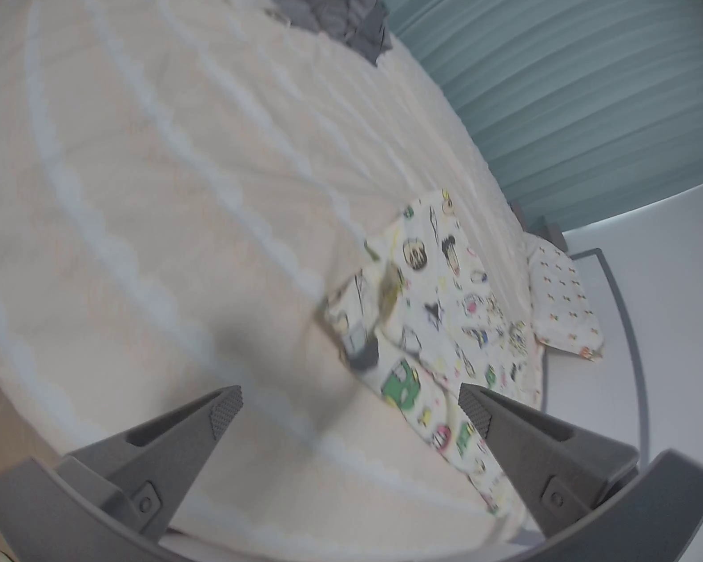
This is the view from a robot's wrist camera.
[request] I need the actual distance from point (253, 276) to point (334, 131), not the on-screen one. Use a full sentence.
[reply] Point (253, 276) and point (334, 131) sit about 188 millimetres from each other.
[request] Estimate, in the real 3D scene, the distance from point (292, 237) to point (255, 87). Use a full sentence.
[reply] The vector from point (292, 237) to point (255, 87) has a length of 158 millimetres.
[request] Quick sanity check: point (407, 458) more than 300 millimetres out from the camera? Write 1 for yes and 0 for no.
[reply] 0
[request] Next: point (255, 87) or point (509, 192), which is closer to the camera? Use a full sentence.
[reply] Measured from the camera, the closer of point (255, 87) and point (509, 192) is point (255, 87).
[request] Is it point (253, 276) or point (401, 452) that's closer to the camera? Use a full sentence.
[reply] In the depth comparison of point (253, 276) and point (401, 452), the closer one is point (253, 276).
